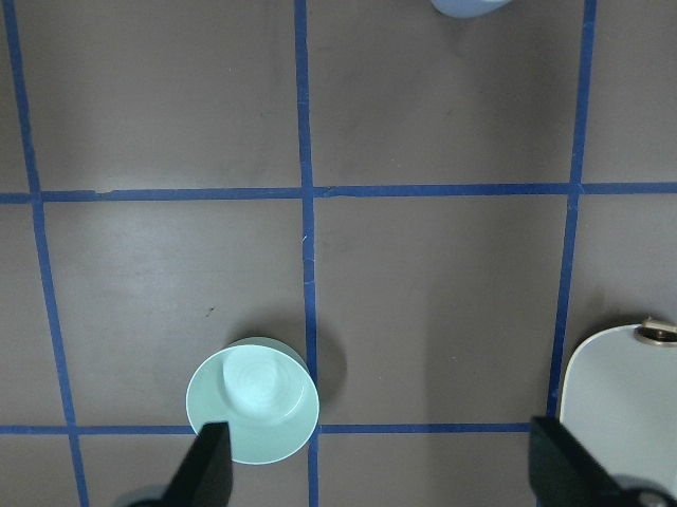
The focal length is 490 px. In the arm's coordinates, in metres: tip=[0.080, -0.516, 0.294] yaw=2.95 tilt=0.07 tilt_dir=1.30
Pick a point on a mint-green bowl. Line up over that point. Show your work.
Mint-green bowl: at (255, 385)
Going straight down, the gripper lands at: (357, 260)
Error right in the picture ≈ -0.105 m
Error up in the picture ≈ -0.126 m
Picture right, in the arm's axes = (cos(yaw), sin(yaw)) = (cos(2.95), sin(2.95)) = (-0.982, 0.190)
Picture up, in the arm's axes = (-sin(yaw), cos(yaw)) = (-0.190, -0.982)
Move = error right * picture right + error up * picture up = -0.105 * (-0.982, 0.190) + (-0.126) * (-0.190, -0.982) = (0.127, 0.104) m
Goal = tip + move = (0.080, -0.516) + (0.127, 0.104) = (0.207, -0.412) m
Distance to move = sqrt(0.127^2 + 0.104^2) = 0.164 m
Already lined up (within 0.02 m)? 0.164 >= 0.02, so no
